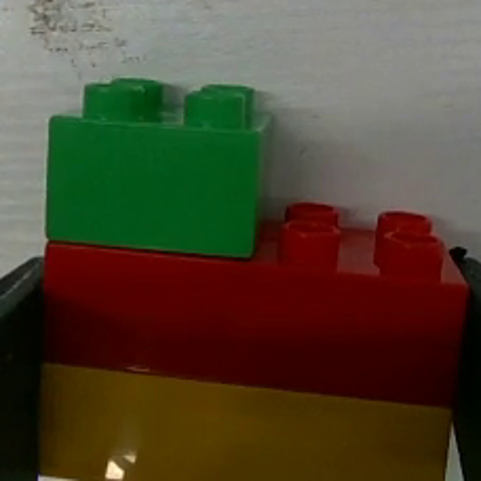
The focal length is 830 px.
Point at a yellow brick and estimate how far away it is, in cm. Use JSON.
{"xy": [243, 444], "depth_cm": 12.5}
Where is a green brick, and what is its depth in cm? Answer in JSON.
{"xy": [159, 176], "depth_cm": 12.1}
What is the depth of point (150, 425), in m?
0.126
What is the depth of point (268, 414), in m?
0.124
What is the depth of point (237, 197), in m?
0.121
